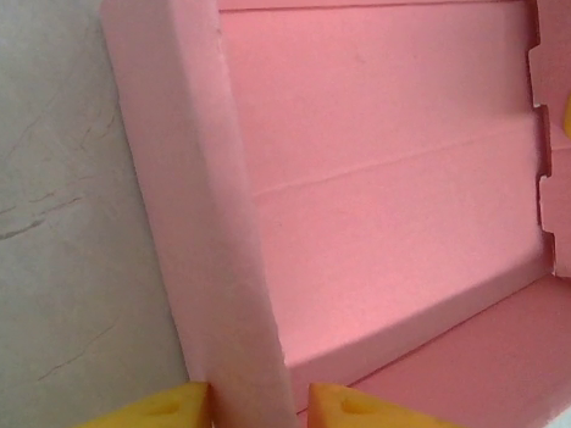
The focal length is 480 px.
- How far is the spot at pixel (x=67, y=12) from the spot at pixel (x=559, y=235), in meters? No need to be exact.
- Estimated: 0.18 m.
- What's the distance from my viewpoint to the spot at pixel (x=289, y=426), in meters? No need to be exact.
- Depth: 0.07 m.
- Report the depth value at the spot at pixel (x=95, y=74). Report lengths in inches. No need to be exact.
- Its depth is about 4 in.
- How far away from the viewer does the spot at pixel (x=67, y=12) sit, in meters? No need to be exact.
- 0.09 m, roughly.
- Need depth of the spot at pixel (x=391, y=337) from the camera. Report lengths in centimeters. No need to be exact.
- 15 cm.
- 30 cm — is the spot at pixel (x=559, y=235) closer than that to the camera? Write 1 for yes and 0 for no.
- 1
